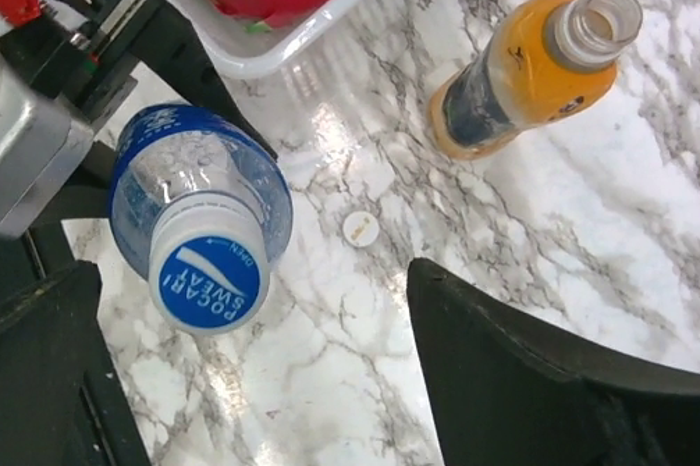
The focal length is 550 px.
To move the bottle at pixel [201, 199] toward the middle of the image, do I slide it right or left?
right

Would the white cap at pixel [209, 269] survive a crop that discards the left half of the image?
no

If a spotlight crossed the photo starting at the left edge, would it light the white cap at pixel [209, 269] after or before lighting the centre?
before

